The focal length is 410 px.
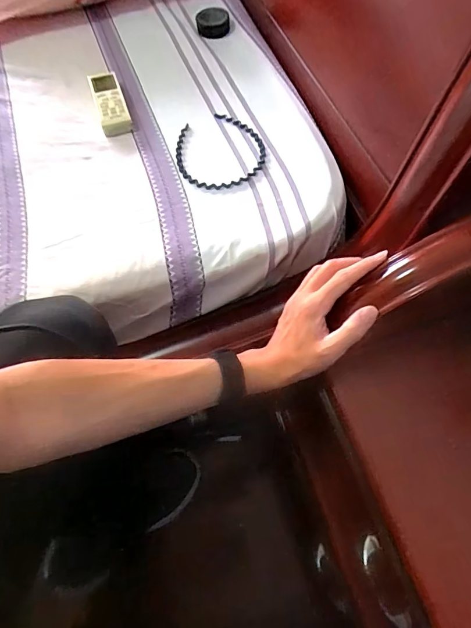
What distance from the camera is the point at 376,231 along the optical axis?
484 mm

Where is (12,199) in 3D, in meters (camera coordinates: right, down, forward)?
(-0.298, -0.153, 0.546)

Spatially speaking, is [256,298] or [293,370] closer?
[293,370]

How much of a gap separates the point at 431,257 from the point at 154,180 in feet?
1.14

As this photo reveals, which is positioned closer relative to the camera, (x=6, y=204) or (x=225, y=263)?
(x=225, y=263)

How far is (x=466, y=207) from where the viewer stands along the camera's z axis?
16.49 inches

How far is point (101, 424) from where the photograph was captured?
1.098ft

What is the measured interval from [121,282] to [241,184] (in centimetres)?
20.3

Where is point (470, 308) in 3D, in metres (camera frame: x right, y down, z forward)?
(0.265, -0.006, 0.460)

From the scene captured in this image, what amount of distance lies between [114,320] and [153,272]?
0.08m

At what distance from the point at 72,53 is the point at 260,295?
49.7 cm

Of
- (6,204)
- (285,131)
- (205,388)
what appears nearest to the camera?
(205,388)

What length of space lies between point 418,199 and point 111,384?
35.6 centimetres

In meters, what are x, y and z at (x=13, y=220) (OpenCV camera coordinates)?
(-0.282, -0.120, 0.519)

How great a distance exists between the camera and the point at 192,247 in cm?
49.5

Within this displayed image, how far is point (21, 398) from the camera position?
0.30 metres

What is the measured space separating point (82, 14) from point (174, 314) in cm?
64.0

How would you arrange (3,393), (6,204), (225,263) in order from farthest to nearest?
(6,204)
(225,263)
(3,393)

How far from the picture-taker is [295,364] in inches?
16.36

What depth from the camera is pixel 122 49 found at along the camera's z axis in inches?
26.81

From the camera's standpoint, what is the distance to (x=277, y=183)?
1.817 ft

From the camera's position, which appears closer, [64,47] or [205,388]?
[205,388]

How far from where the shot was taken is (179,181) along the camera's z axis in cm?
54.0
